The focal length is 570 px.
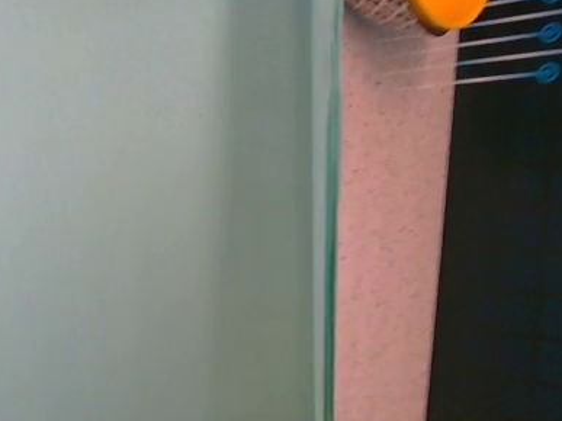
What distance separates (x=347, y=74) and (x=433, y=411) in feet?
1.02

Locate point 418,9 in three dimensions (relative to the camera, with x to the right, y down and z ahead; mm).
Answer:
(77, -111, 319)

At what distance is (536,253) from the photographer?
0.47 metres

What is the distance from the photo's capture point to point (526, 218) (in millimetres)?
484

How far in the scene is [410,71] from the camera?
18.30 inches

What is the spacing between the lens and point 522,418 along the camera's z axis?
457 millimetres

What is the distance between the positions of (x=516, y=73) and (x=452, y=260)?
0.18 m

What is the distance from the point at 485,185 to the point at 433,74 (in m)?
0.11

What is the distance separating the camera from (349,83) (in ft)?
1.26

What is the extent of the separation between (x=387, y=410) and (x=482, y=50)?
341 mm

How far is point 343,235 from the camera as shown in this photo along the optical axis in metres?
0.38

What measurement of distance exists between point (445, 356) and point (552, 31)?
30.7 cm

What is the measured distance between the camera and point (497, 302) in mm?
485

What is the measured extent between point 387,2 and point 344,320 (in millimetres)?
203

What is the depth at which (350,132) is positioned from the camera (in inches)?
15.25

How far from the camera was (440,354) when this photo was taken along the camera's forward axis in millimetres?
506

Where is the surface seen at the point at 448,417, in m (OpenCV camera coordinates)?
(0.151, 0.187, 0.493)

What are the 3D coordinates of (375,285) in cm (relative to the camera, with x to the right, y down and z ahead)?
(7.1, 5.6, 42.2)
